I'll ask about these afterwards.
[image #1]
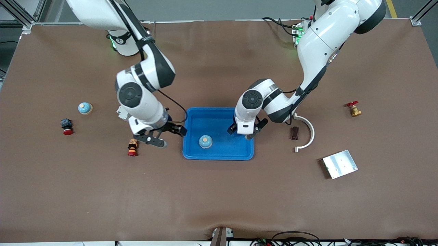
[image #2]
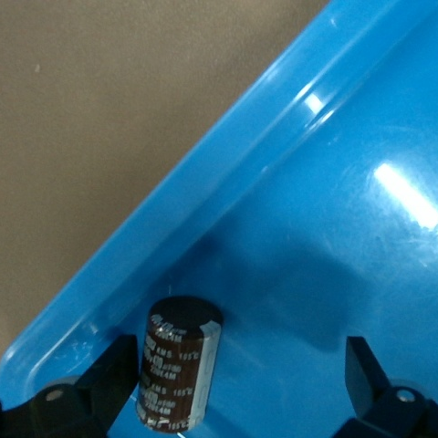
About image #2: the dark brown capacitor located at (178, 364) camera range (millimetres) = 133
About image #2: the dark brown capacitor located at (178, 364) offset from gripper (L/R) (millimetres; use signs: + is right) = -22
